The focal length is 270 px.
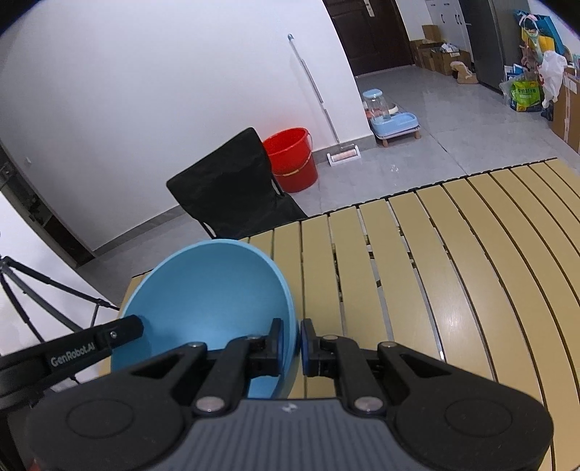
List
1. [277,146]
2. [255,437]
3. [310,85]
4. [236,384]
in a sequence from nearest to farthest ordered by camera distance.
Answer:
[255,437] → [236,384] → [310,85] → [277,146]

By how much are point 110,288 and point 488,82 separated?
3.916 meters

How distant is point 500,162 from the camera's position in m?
1.075

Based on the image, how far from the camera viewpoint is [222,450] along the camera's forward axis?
4.0 cm

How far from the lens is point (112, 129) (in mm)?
1441

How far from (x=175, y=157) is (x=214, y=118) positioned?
1.401 feet

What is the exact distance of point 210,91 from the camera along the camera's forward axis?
132.1 cm

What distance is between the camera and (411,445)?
0.129 feet

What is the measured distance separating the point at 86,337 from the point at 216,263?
11.5cm

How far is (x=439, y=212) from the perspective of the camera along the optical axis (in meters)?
0.414

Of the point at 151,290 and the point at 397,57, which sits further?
the point at 397,57

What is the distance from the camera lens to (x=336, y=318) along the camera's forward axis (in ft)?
1.225

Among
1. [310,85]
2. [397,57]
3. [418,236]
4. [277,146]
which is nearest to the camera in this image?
[418,236]

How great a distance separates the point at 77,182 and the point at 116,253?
0.839 metres

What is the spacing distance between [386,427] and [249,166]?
37.03 inches

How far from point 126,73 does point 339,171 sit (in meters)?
1.529

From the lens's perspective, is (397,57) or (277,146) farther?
(397,57)

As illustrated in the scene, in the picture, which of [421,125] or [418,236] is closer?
[418,236]

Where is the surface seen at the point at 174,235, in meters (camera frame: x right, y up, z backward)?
(-0.888, 0.197, -1.914)

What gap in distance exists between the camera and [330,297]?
0.401 meters

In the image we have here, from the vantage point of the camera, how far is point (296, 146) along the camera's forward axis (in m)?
1.323

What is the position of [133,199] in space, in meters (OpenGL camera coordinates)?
(-1.324, 0.521, -1.939)

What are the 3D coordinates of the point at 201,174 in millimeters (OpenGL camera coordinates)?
(-306, 295, -849)
